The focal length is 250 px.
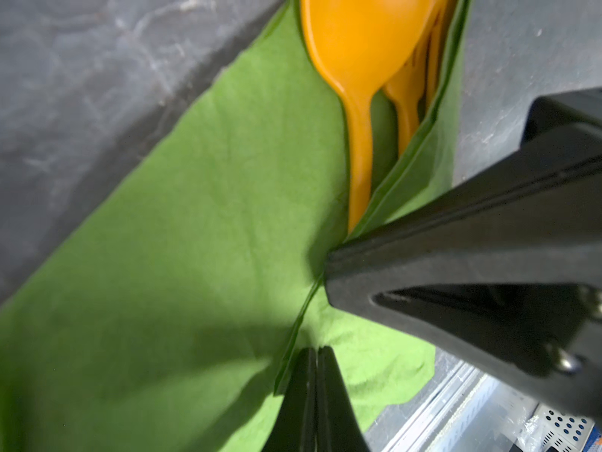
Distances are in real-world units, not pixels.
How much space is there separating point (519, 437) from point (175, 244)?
81.8 cm

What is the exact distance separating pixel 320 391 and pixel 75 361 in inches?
2.42

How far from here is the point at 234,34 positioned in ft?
0.196

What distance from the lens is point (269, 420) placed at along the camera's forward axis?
9.5 centimetres

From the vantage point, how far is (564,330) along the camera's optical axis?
5.8 cm

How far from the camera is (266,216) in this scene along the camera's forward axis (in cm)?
7.3

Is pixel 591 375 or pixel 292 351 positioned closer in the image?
pixel 591 375

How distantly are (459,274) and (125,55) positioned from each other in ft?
0.282

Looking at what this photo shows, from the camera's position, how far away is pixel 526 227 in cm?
5.1

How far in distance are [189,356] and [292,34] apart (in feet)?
0.277

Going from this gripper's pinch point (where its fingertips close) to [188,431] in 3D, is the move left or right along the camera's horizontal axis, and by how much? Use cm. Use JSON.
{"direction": "left", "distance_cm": 3.8}

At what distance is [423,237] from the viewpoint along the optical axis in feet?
0.212

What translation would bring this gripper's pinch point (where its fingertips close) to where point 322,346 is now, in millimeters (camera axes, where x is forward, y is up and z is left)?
(0, 6, -4)

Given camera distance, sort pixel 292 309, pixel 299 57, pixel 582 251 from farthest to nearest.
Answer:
pixel 292 309 > pixel 299 57 > pixel 582 251

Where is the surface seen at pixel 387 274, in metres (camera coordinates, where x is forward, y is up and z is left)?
(0.069, -0.013, -0.024)

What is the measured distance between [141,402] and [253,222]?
0.051m

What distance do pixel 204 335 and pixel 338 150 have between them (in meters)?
0.065

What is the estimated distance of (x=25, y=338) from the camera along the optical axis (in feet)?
0.180

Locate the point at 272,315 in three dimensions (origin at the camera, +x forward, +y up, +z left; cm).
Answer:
(8.3, -2.7, 0.9)

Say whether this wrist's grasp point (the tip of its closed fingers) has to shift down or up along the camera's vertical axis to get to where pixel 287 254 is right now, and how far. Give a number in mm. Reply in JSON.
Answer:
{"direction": "up", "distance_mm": 40}

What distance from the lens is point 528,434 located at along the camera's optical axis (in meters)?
0.542

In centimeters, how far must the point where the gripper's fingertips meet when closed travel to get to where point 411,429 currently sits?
15.8

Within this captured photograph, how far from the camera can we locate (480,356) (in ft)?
0.241

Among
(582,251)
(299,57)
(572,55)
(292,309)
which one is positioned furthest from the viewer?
(572,55)

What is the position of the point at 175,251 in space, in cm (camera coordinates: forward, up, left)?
(6.4, -0.6, 3.0)

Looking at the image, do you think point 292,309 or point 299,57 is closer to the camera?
point 299,57
